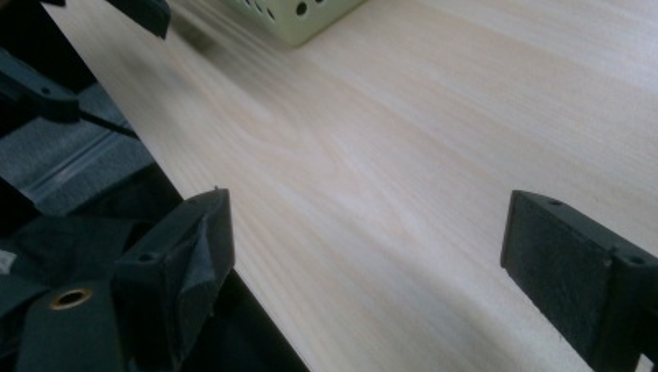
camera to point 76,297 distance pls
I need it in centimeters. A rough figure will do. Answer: 6 centimeters
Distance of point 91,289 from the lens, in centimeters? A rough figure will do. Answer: 6 centimeters
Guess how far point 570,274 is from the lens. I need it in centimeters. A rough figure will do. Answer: 7 centimeters
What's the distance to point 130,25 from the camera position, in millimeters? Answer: 298 millimeters
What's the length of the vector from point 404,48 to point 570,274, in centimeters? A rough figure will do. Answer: 17 centimeters
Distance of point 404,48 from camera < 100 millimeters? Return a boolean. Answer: False
